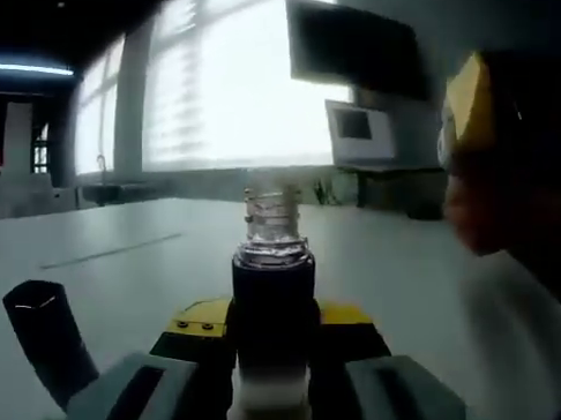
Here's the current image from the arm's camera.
Taking the cosmetic bottle at pixel (274, 285) as the reference, point (223, 27) is farther away by 132 cm.
As far as I can tell, the white table at pixel (137, 274) is 26 cm from the camera.
Seen from the camera, point (106, 37) lies at a depth of 221 cm.
From the viewpoint of this photo, point (112, 58) is 217 cm away.
As the crow flies, the white table at pixel (137, 274) to the cosmetic bottle at pixel (274, 285) is 26 cm.
